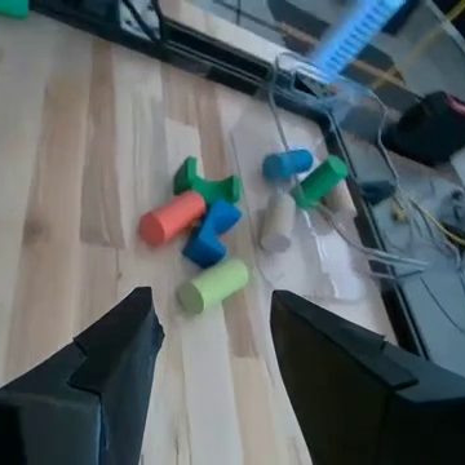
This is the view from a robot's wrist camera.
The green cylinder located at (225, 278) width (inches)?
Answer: about 1.1 in
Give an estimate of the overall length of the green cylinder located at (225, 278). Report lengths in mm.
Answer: about 67 mm
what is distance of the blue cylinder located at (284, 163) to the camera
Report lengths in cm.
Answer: about 48.3 cm
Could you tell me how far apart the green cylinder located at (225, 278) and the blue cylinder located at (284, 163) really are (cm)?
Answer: about 19.2 cm
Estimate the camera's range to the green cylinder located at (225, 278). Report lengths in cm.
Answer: about 35.6 cm
